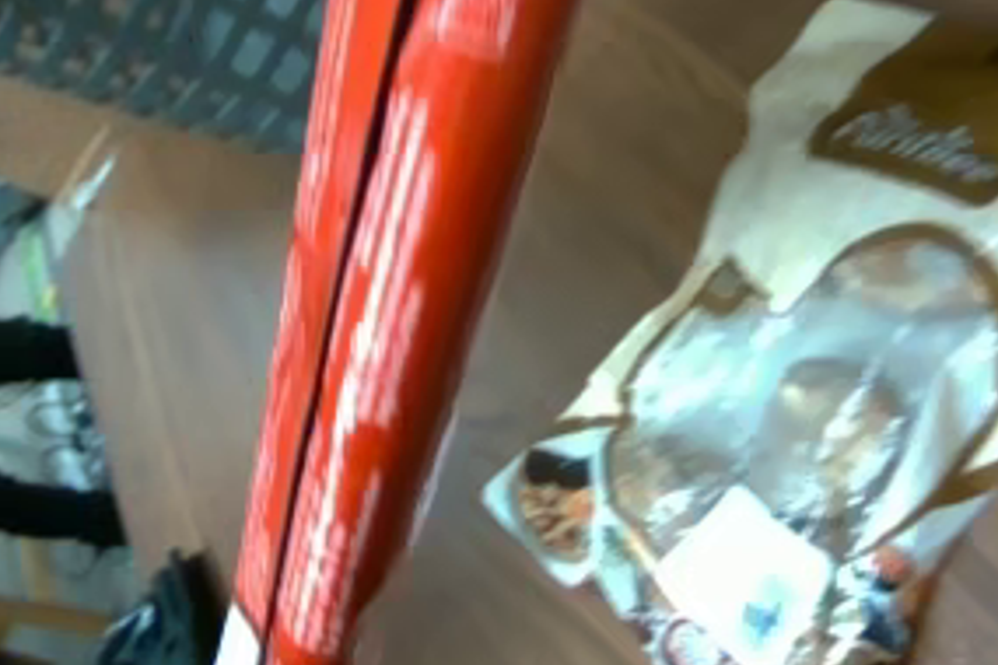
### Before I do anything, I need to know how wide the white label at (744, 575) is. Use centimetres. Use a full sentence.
For the white label at (744, 575), the width is 4.4 centimetres.

